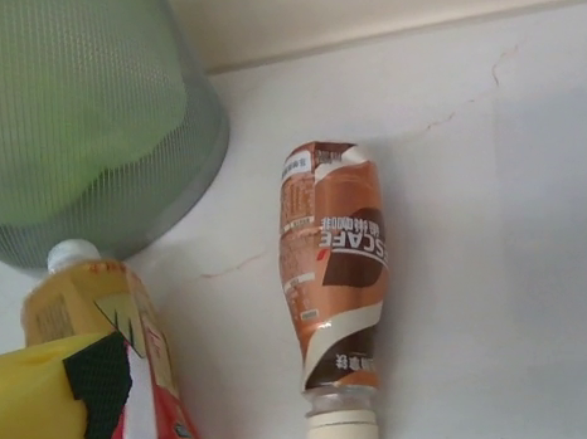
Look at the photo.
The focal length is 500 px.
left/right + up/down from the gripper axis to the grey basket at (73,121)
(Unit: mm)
left 164 mm, down 20 mm
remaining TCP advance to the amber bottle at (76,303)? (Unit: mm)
129 mm
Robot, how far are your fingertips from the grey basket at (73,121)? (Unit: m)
0.253 m
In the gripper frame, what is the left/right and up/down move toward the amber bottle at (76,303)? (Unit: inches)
left 5.9 in, down 3.9 in
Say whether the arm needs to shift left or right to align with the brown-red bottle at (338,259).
left
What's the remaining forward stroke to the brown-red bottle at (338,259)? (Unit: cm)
13.4 cm
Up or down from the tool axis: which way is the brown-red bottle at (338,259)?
down
